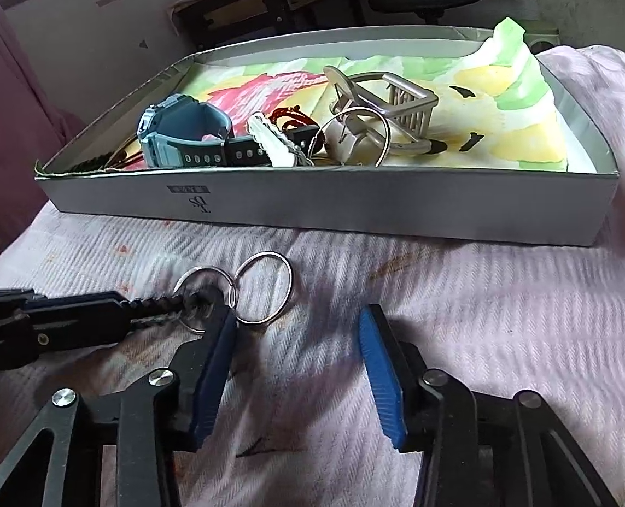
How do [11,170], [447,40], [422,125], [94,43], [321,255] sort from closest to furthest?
[321,255] → [422,125] → [447,40] → [11,170] → [94,43]

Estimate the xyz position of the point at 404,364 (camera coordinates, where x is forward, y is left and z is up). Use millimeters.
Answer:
(83, -24, -29)

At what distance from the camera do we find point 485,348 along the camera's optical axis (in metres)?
0.090

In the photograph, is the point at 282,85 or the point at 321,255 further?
the point at 282,85

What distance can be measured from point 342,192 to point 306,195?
0.014 meters

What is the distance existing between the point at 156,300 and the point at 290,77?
24.3 centimetres

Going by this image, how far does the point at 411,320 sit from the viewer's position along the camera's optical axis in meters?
0.106

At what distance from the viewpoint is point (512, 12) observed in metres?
1.275

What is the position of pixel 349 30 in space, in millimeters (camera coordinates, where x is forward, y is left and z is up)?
(286, -41, 225)

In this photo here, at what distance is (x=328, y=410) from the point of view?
92mm

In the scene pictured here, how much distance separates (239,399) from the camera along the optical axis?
9.8 cm

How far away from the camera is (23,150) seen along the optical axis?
0.424 meters

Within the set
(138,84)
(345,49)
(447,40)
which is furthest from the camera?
(138,84)

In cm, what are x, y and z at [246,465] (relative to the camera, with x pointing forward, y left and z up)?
(8.3, 1.8, -6.3)

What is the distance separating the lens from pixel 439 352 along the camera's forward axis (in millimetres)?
95

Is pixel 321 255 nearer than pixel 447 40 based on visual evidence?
Yes

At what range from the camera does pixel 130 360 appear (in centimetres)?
11.2

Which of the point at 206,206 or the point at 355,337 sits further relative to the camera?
the point at 206,206

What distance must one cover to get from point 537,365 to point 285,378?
78 millimetres

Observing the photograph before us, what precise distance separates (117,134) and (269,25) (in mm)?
786

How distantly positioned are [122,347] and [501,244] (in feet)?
0.514

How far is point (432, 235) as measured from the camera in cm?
12.6

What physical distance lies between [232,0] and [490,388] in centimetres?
107.1
